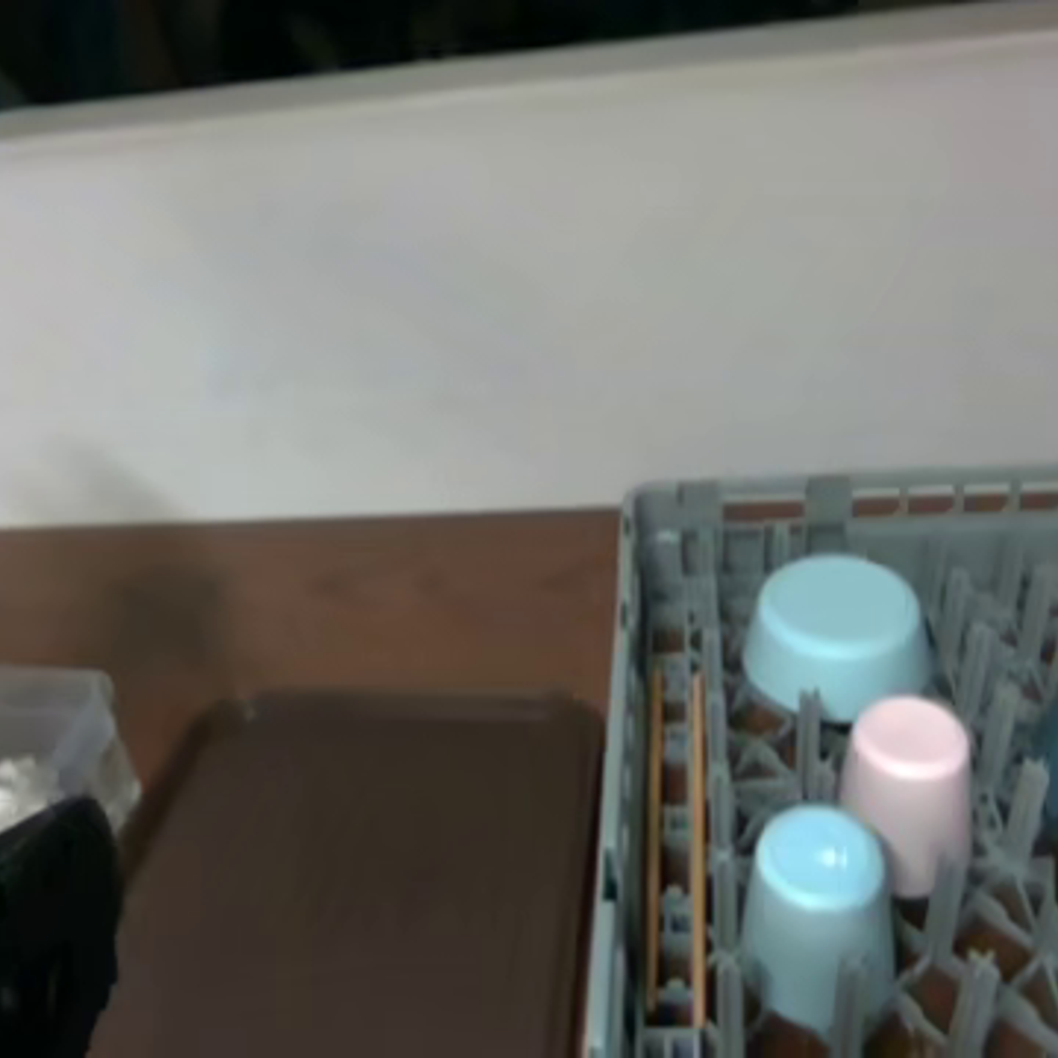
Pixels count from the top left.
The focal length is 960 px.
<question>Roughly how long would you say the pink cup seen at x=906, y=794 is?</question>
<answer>~102 mm.</answer>
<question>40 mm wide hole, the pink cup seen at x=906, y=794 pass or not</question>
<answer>No.</answer>
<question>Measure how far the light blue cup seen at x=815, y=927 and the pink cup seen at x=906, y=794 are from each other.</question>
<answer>~89 mm.</answer>
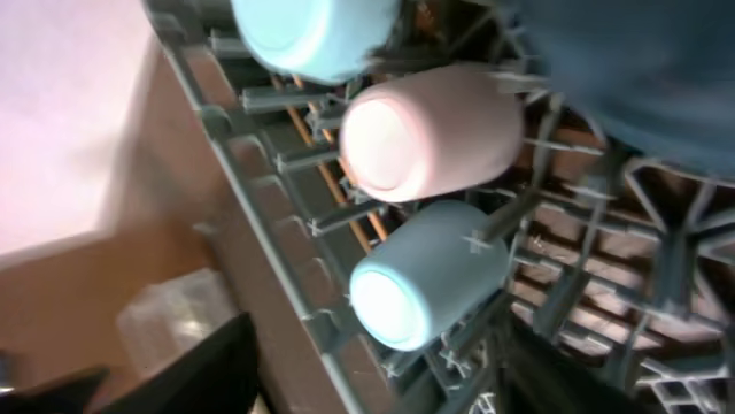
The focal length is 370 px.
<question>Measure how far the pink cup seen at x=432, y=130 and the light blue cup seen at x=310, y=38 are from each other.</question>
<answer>~97 mm.</answer>
